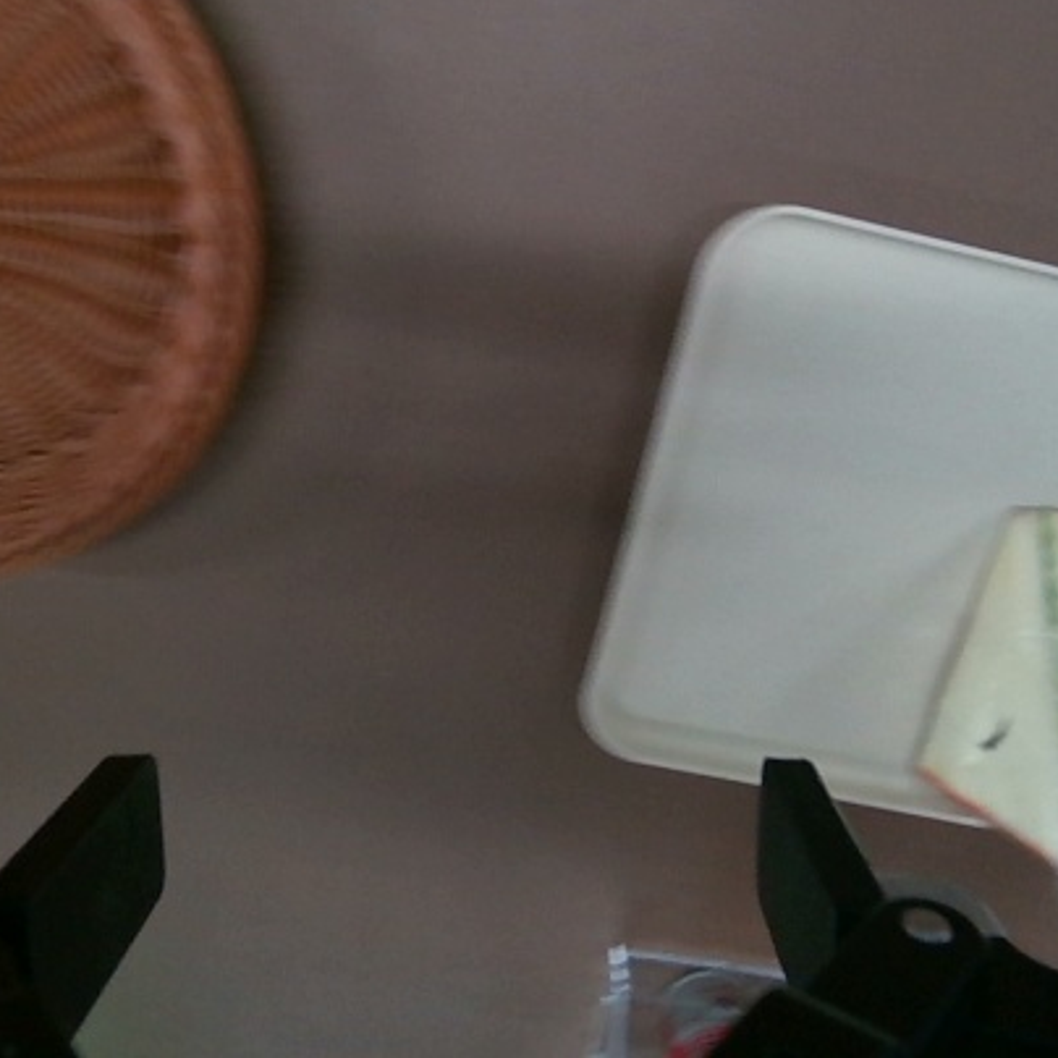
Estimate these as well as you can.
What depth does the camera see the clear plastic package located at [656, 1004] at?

53.1 cm

